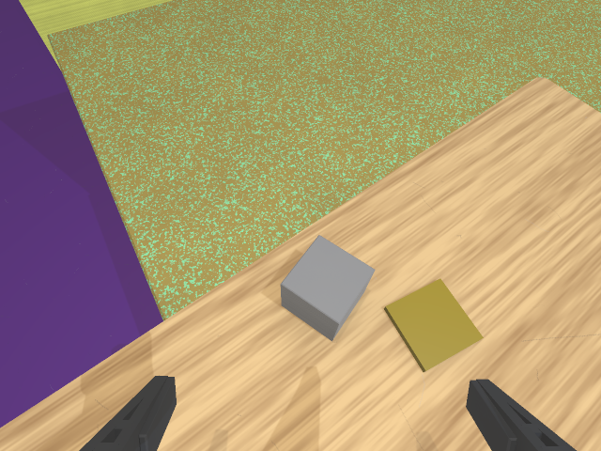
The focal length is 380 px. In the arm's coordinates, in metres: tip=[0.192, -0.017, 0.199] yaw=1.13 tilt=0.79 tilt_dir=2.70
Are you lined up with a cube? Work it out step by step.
Cube: pixel (325, 287)
Going straight down, the gripper lands at: (305, 418)
Offset right in the picture ≈ 0.010 m
Offset up in the picture ≈ 0.072 m
Picture right, in the arm's axes = (cos(yaw), sin(yaw)) = (cos(1.13), sin(1.13)) = (0.427, 0.904)
Picture up, in the arm's axes = (-sin(yaw), cos(yaw)) = (-0.904, 0.427)
Move = offset right * picture right + offset up * picture up = 0.010 * (0.427, 0.904) + 0.072 * (-0.904, 0.427) = (-0.061, 0.040) m
Goal = tip + move = (0.192, -0.017) + (-0.061, 0.040) = (0.131, 0.023) m
Distance to move = sqrt((-0.061)^2 + 0.040^2) = 0.073 m
Lined up (within 0.02 m)? 0.073 >= 0.02, so no
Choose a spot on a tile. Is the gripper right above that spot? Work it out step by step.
Tile: pixel (432, 324)
Going straight down, the gripper lands at: (305, 418)
Offset right in the picture ≈ 0.089 m
Offset up in the picture ≈ 0.061 m
Picture right, in the arm's axes = (cos(yaw), sin(yaw)) = (cos(1.13), sin(1.13)) = (0.427, 0.904)
Picture up, in the arm's axes = (-sin(yaw), cos(yaw)) = (-0.904, 0.427)
Move = offset right * picture right + offset up * picture up = 0.089 * (0.427, 0.904) + 0.061 * (-0.904, 0.427) = (-0.017, 0.107) m
Goal = tip + move = (0.192, -0.017) + (-0.017, 0.107) = (0.175, 0.090) m
Distance to move = sqrt((-0.017)^2 + 0.107^2) = 0.108 m
Lined up (within 0.02 m)? 0.108 >= 0.02, so no
